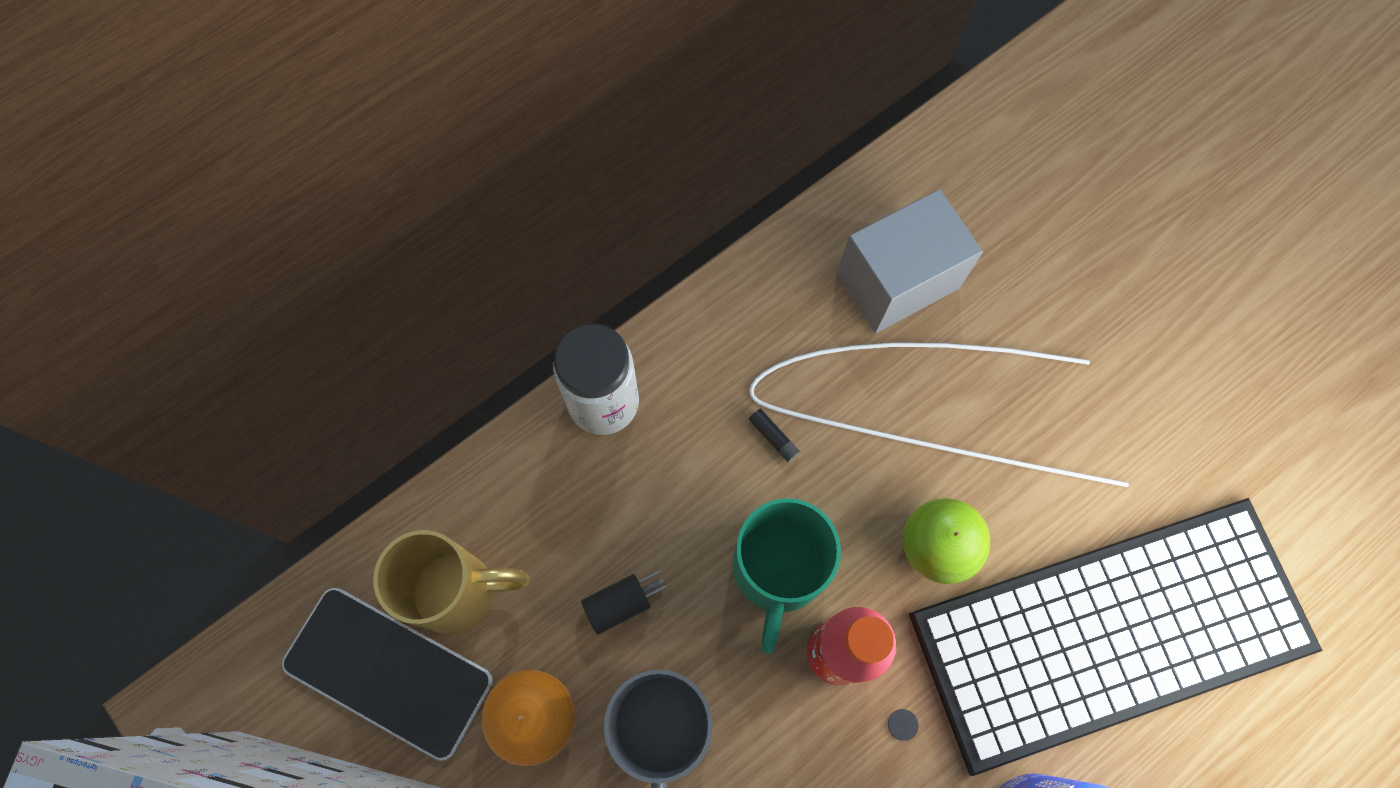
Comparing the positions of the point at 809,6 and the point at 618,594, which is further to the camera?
the point at 809,6

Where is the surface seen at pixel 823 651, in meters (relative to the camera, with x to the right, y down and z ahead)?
(0.087, 0.181, 0.741)

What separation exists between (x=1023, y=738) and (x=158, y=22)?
86.0 cm

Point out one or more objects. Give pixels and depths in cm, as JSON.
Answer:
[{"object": "battery", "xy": [774, 435], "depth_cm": 88.1}, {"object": "charger", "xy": [619, 602], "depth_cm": 82.2}]

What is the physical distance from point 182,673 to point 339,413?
0.735 meters

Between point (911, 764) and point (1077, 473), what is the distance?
277 mm

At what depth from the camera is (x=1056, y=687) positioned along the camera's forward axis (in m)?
0.822

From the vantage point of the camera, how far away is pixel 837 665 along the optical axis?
728 millimetres

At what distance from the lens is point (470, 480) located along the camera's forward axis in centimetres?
88.2

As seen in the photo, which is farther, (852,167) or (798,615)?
(852,167)

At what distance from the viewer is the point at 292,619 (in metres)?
0.848

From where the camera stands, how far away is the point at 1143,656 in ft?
2.725

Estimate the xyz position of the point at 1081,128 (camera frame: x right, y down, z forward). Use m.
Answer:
(0.357, -0.248, 0.984)

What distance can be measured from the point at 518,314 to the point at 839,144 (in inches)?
29.61

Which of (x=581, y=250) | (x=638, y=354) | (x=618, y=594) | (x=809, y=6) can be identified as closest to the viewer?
(x=618, y=594)

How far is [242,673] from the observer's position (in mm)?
836

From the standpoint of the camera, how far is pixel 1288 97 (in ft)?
3.265

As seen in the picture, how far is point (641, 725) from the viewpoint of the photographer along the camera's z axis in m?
0.823
